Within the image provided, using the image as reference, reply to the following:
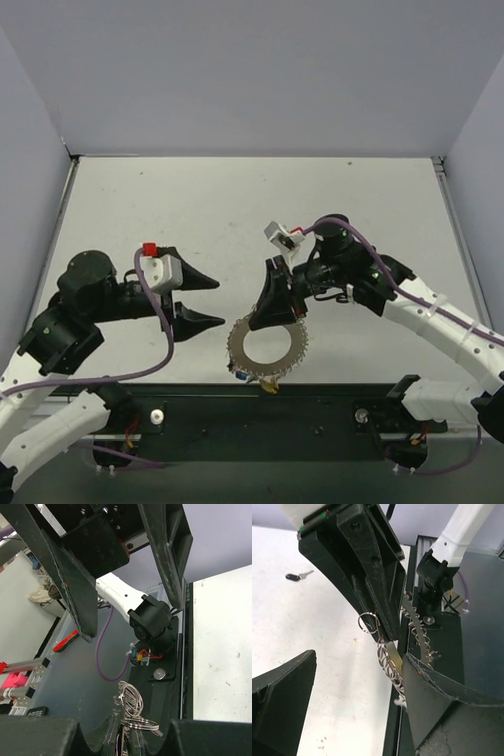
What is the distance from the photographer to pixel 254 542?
0.711m

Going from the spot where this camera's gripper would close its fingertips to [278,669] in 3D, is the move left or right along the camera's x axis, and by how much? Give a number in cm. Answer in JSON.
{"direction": "left", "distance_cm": 3.6}

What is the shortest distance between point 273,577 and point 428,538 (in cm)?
56.1

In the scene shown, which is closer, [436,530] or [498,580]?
[498,580]

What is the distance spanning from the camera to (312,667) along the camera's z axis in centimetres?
13.8

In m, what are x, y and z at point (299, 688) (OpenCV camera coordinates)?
(-0.043, 0.033, 0.112)

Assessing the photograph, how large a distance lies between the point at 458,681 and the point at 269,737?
1.531 feet

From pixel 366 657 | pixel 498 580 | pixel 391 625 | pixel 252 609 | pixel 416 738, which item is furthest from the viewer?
pixel 498 580

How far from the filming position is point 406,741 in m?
0.404

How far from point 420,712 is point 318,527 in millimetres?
152

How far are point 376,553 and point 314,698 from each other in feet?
1.194

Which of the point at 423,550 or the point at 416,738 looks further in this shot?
the point at 423,550

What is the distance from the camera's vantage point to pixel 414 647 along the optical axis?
0.522 m

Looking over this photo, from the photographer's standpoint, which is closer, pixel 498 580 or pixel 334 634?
pixel 334 634

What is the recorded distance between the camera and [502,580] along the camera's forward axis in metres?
0.678

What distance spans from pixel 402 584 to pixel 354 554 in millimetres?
60

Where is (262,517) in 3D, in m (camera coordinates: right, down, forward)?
(-0.461, -0.447, 0.790)

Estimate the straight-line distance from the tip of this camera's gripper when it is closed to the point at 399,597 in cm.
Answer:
9.1

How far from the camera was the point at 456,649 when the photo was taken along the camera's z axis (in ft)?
1.716

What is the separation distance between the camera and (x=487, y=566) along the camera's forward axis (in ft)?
2.336

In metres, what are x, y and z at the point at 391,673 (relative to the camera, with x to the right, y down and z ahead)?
(0.013, 0.045, 0.212)

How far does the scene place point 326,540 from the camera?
168 mm

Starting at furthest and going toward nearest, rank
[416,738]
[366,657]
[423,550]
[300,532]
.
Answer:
[423,550] > [366,657] > [300,532] > [416,738]

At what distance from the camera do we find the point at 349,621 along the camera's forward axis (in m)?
0.551

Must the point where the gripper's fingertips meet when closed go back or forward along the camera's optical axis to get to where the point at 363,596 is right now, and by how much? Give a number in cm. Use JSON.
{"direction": "forward", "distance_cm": 4.5}

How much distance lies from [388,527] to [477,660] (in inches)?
16.93

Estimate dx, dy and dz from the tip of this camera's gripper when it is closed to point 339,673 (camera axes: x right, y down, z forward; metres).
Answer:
(-0.074, 0.081, 0.320)
